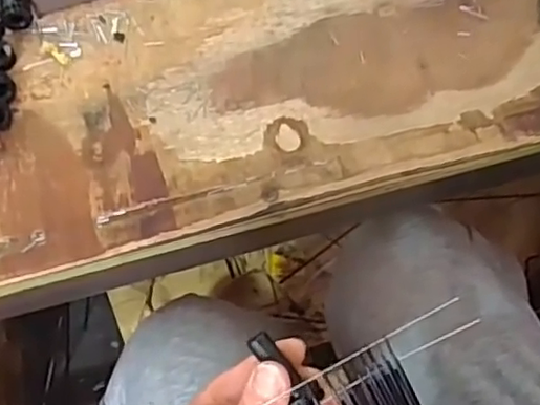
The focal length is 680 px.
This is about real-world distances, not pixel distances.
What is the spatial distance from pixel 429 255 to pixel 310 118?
118 millimetres

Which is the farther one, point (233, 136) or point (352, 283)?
point (352, 283)

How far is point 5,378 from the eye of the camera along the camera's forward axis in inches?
40.19

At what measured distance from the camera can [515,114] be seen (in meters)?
0.38

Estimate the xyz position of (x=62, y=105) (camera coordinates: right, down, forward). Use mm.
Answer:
(-122, -57, 409)

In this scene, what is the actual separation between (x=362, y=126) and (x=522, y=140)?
9.0 centimetres

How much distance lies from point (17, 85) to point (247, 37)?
141 mm

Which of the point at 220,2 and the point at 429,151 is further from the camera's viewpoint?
the point at 220,2

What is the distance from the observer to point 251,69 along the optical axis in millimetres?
412

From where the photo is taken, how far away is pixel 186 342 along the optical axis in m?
0.42

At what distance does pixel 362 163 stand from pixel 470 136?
63 millimetres

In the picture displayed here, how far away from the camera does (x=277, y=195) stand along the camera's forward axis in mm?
377

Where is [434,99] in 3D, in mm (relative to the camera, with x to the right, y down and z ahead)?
(96, -60, 394)

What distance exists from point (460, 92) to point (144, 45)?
193 millimetres

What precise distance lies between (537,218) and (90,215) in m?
0.84

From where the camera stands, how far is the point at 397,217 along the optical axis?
456mm

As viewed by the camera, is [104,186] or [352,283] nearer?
[104,186]

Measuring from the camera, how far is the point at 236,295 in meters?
1.09

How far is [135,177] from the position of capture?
0.39 meters

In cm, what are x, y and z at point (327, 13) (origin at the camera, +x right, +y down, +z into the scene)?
(3.6, -11.7, 42.2)

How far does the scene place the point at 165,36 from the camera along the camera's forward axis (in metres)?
0.42
